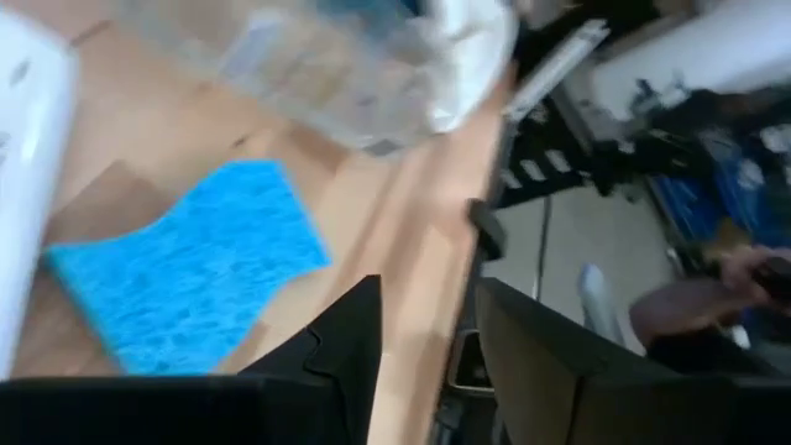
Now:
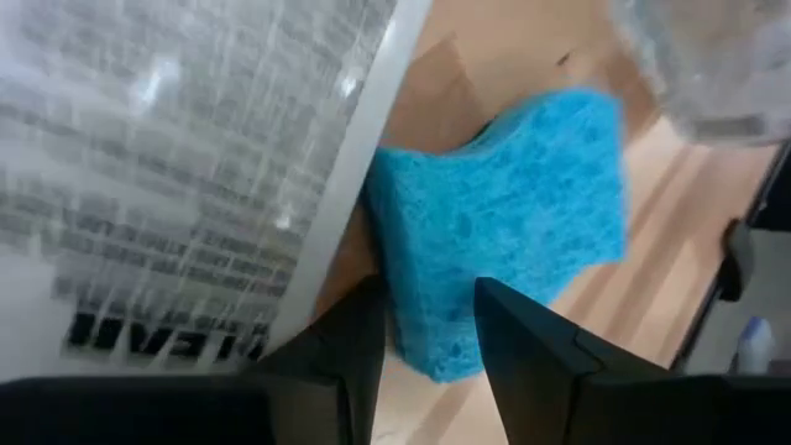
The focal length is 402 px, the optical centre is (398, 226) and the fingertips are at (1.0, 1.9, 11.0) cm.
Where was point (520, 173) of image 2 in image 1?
[191, 231]
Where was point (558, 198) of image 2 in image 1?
[238, 238]
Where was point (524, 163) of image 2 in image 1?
[193, 224]
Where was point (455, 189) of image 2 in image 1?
[123, 258]
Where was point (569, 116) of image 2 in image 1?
[229, 182]
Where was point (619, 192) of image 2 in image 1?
[305, 219]
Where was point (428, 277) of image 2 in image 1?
[115, 320]
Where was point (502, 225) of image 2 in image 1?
[183, 270]
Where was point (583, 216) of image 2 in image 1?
[272, 245]
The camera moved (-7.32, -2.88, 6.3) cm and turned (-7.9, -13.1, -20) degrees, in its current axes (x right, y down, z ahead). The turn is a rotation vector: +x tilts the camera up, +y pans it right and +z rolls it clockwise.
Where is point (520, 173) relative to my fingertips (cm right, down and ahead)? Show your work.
Same point in image 1: (191, 231)
Lens distortion: small
Corrected for the turn = (191, 231) rotated by (7.9, 13.1, 20) degrees = (312, 126)
Disparity in x = 312 − 520 = -208 px
Pixels from centre = 312 − 398 = -86 px
Depth = (focal length × move right − pixels from centre × move ahead) / disparity = (402 × (-7.32) − (-86) × 6.3) / (-208) = (-2942.64 − (-541.8)) / (-208) = -2400.84 / (-208) = 11.5 cm
Right of the camera = (x − centre x) × depth / focal length = (520 − 398) × 11.5 / 402 = 3.5 cm
Down from the camera = (y − centre y) × depth / focal length = (173 − 226) × 11.5 / 402 = -1.5 cm
From the fingertips = (right, down, depth) − fingertips = (3.5, -1.5, 11.5) − (1.0, 1.9, 11.0) = (2.5, -3.4, 0.5) cm
Is that point where the fingertips would close? no
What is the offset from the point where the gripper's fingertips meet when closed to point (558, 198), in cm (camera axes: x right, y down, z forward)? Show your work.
Same point in image 1: (238, 238)
Lens distortion: small
Corrected for the turn = (238, 238) rotated by (7.9, 13.1, 20) degrees = (349, 147)
Disparity in x = 349 − 558 = -209 px
Pixels from centre = 349 − 398 = -49 px
Depth = (focal length × move right − pixels from centre × move ahead) / disparity = (402 × (-7.32) − (-49) × 6.3) / (-209) = (-2942.64 − (-308.7)) / (-209) = -2633.94 / (-209) = 12.6 cm
Right of the camera = (x − centre x) × depth / focal length = (558 − 398) × 12.6 / 402 = 5.0 cm
Down from the camera = (y − centre y) × depth / focal length = (198 − 226) × 12.6 / 402 = -0.9 cm
From the fingertips = (right, down, depth) − fingertips = (5.0, -0.9, 12.6) − (1.0, 1.9, 11.0) = (4.0, -2.8, 1.6) cm
Is that point where the fingertips would close? no
